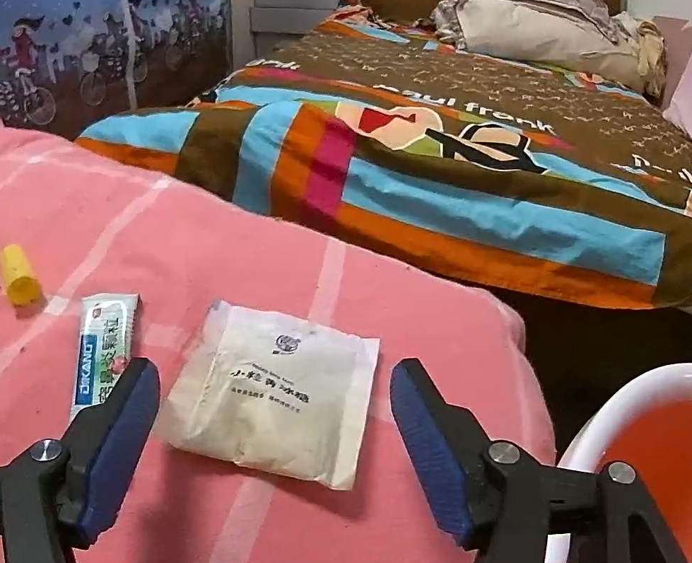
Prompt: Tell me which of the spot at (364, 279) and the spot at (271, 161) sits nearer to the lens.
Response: spot at (364, 279)

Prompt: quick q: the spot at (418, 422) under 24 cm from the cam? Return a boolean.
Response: true

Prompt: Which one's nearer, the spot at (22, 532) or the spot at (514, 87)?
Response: spot at (22, 532)

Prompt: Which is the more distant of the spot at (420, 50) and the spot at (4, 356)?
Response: spot at (420, 50)

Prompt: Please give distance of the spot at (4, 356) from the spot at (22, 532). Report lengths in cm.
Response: 11.1

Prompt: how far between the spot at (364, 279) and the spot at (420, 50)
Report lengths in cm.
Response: 142.2

